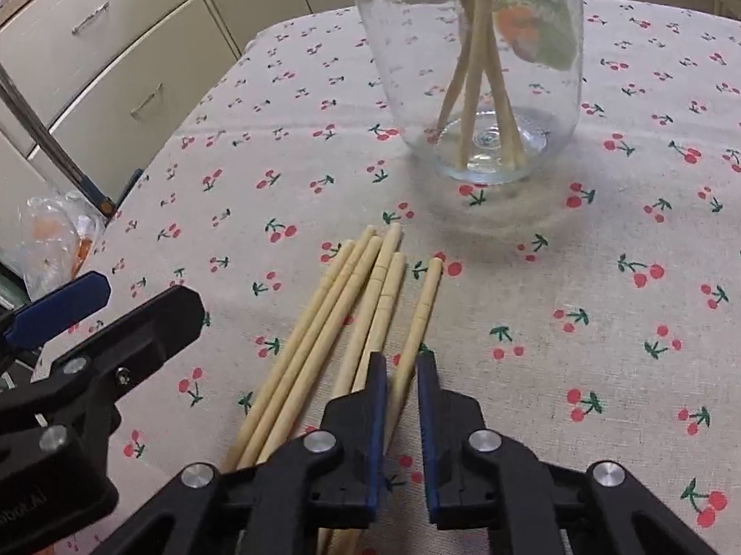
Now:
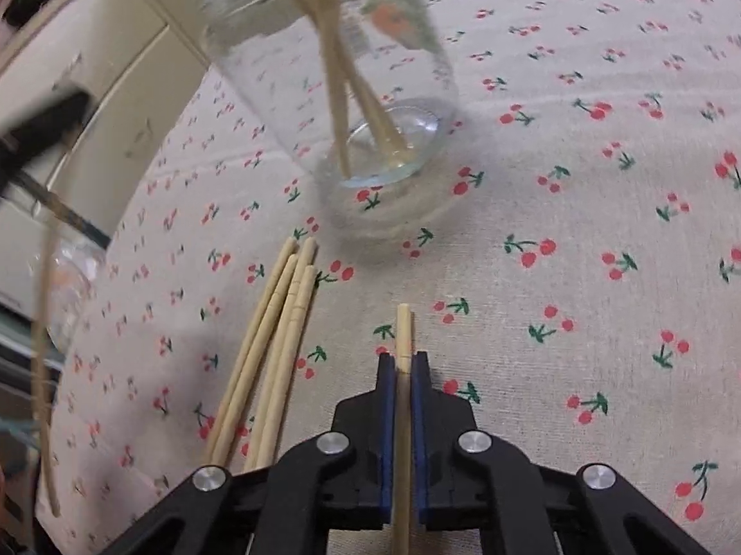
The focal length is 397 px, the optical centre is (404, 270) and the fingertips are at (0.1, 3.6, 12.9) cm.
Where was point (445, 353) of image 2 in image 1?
[567, 361]
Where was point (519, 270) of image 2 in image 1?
[632, 288]
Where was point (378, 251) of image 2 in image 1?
[488, 249]
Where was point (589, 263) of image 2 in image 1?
[692, 291]
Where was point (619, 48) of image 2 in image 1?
[701, 101]
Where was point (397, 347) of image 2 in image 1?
[515, 351]
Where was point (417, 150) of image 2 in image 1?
[528, 156]
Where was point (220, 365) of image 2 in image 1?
[281, 351]
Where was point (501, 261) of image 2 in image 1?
[616, 277]
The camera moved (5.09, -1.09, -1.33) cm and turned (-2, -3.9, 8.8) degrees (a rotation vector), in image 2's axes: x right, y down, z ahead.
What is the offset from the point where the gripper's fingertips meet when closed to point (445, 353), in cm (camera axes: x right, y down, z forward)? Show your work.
In image 1: (567, 361)
Lens distortion: too large to triangulate
Depth ≈ 12.8 cm
Right of the camera = (x - centre x) × depth / focal length = (445 - 404) × 12.8 / 397 = 1.3 cm
Down from the camera = (y - centre y) × depth / focal length = (353 - 270) × 12.8 / 397 = 2.7 cm
Offset = (right, down, depth) - fingertips = (1.3, 2.7, 12.8) - (0.1, 3.6, 12.9) = (1.2, -0.9, -0.1) cm
Is that point where the fingertips would close? yes
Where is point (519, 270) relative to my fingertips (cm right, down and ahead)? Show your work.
In image 1: (632, 288)
Lens distortion: too large to triangulate
Depth ≈ 13.3 cm
Right of the camera = (x - centre x) × depth / focal length = (519 - 404) × 13.3 / 397 = 3.9 cm
Down from the camera = (y - centre y) × depth / focal length = (270 - 270) × 13.3 / 397 = 0.0 cm
Offset = (right, down, depth) - fingertips = (3.9, 0.0, 13.3) - (0.1, 3.6, 12.9) = (3.8, -3.6, 0.4) cm
Is that point where the fingertips would close? no
